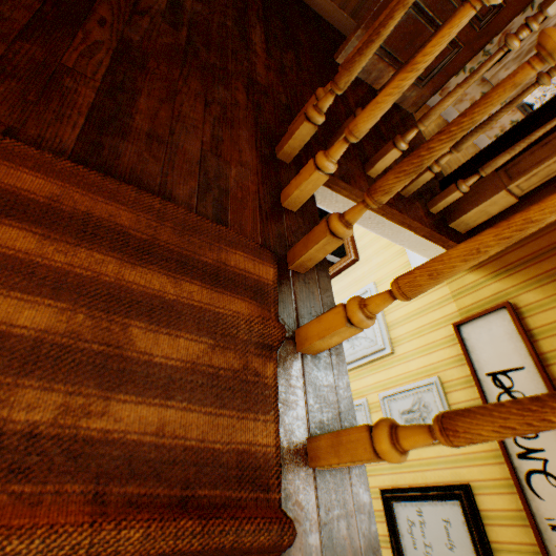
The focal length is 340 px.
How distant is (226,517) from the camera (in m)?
0.71

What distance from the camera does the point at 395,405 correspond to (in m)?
2.96

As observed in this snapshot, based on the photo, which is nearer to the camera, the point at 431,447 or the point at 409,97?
the point at 431,447

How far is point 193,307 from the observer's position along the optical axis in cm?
94

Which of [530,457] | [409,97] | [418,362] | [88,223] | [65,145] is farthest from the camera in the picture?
[409,97]

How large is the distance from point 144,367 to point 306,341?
52 cm

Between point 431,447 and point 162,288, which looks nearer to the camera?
point 162,288

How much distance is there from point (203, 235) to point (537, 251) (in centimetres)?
241

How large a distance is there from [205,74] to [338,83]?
0.72 m

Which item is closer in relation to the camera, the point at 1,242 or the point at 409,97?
the point at 1,242

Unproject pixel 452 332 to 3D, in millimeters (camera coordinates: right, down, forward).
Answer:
(1364, 428, 2743)

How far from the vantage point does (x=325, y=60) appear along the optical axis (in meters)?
3.05

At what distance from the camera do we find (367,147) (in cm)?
253

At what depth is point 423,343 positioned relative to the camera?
292cm

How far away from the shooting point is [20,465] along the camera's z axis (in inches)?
22.9

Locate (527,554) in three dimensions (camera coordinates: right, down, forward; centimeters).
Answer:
(143, 159, 205)

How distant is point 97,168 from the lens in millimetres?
1016

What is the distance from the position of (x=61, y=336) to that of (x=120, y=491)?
34 centimetres

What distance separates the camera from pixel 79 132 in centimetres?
104

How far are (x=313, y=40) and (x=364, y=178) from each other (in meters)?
1.86

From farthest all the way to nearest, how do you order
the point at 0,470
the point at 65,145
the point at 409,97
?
the point at 409,97, the point at 65,145, the point at 0,470

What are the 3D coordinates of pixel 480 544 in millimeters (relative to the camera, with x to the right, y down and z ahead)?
(1262, 1671, 2212)

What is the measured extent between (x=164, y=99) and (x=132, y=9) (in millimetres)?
633
